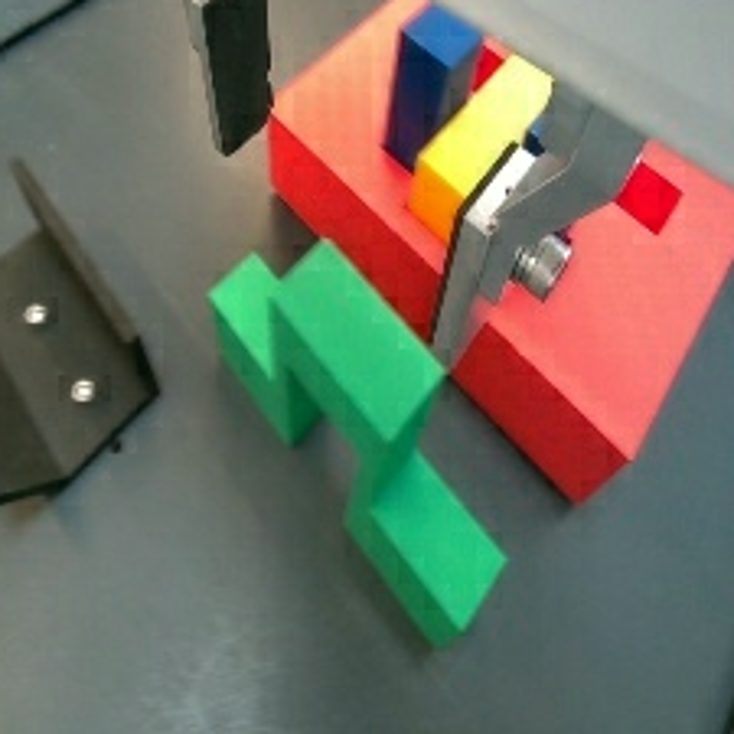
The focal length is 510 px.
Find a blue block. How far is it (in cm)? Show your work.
Pixel: (438, 50)
Edge pixels: (397, 81), (463, 97)
Apparent size = √((463 - 397)² + (97 - 81)²) = 68 px
Actual size ≈ 3.4 cm
Distance from the camera = focal length · actual size / apparent size = 510 · 3.4 / 68 = 25.5 cm
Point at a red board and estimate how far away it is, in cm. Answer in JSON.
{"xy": [579, 380], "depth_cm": 22.8}
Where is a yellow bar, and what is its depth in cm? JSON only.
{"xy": [504, 109], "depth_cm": 25.8}
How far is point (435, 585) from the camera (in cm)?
20.2
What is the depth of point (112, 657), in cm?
22.9
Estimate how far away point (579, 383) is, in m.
0.228
